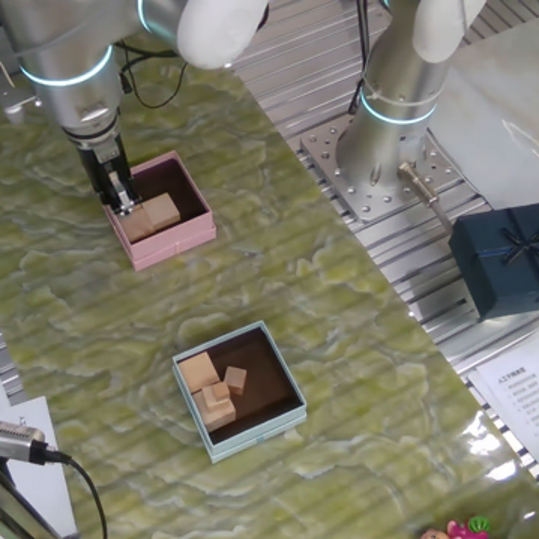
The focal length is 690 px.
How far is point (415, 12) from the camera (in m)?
0.93
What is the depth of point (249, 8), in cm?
66.3
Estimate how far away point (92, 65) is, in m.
0.72
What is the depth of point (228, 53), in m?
0.69
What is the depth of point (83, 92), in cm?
74.5
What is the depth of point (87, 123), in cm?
78.8
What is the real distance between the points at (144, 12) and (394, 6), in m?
0.43
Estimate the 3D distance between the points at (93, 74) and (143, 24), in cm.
7.8
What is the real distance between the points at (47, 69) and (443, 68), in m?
0.61
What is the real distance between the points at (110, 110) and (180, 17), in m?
0.18
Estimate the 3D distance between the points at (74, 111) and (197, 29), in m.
0.20
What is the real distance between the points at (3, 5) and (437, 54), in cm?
62.2
